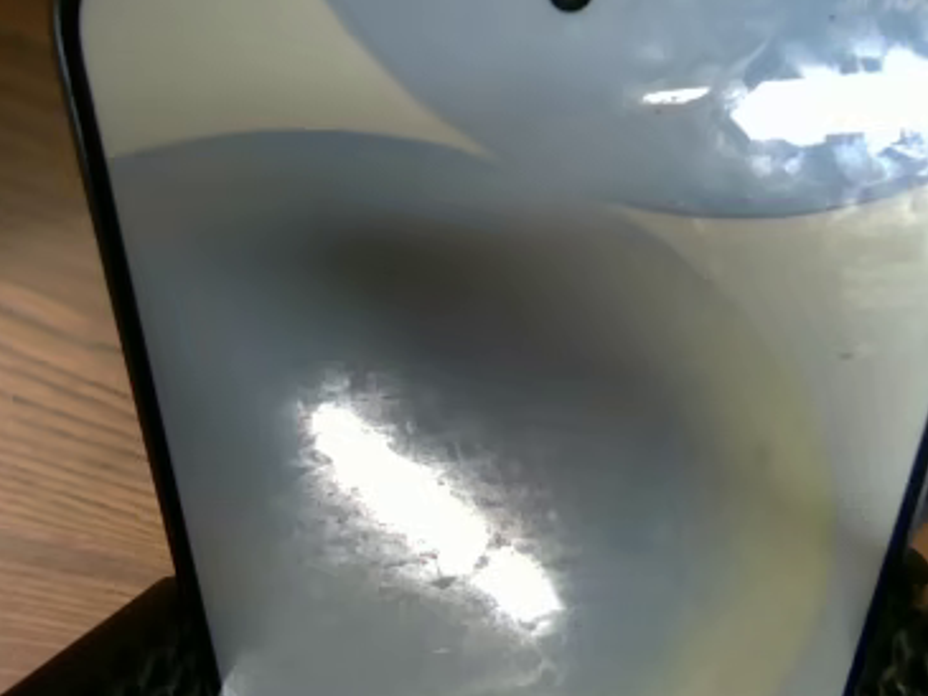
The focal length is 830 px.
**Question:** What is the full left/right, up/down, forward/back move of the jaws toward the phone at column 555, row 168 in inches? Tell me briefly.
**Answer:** Estimate: 0.2 inches right, 2.2 inches up and 0.2 inches back.

